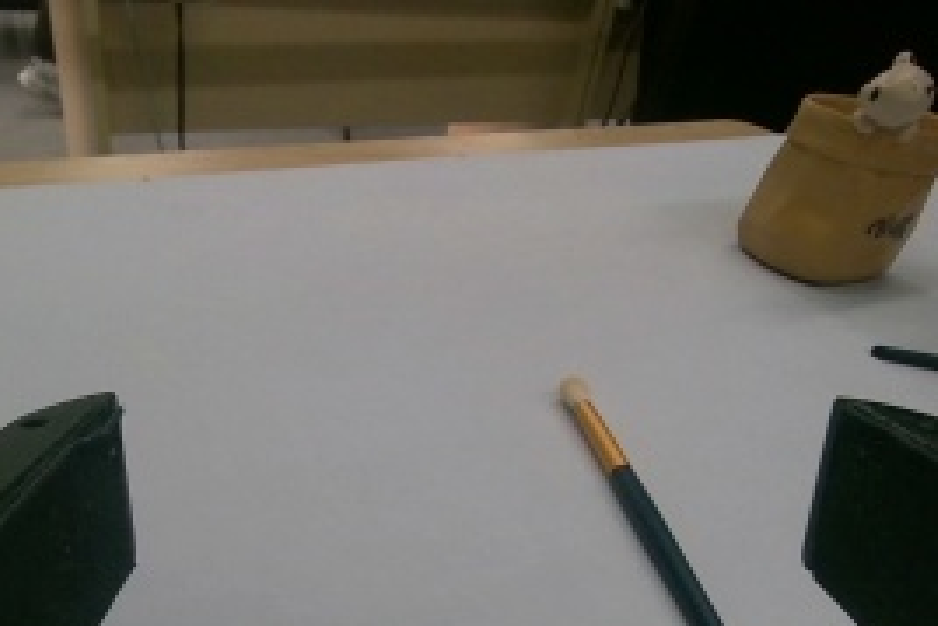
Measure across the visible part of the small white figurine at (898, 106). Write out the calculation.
Real size ≈ 2.7 cm
Edges: (876, 80), (915, 125)
Size in the image = √((915 - 876)² + (125 - 80)²) = 60 px
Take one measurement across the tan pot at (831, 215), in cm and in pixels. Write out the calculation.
Real size ≈ 7.4 cm
Edges: (780, 151), (916, 222)
Size in the image = √((916 - 780)² + (222 - 151)²) = 153 px
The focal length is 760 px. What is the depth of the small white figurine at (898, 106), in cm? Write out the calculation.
Depth = focal length × real size / size in the image = 760 × 2.7 / 60 = 34.2 cm
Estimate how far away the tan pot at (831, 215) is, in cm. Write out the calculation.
Depth = focal length × real size / size in the image = 760 × 7.4 / 153 = 36.8 cm
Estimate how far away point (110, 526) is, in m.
0.09
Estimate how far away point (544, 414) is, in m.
0.26
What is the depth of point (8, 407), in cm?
23.4
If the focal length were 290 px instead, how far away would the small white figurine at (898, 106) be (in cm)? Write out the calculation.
Depth = focal length × real size / size in the image = 290 × 2.7 / 60 = 13.1 cm
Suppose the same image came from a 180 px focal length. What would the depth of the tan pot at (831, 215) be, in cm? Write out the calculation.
Depth = focal length × real size / size in the image = 180 × 7.4 / 153 = 8.7 cm
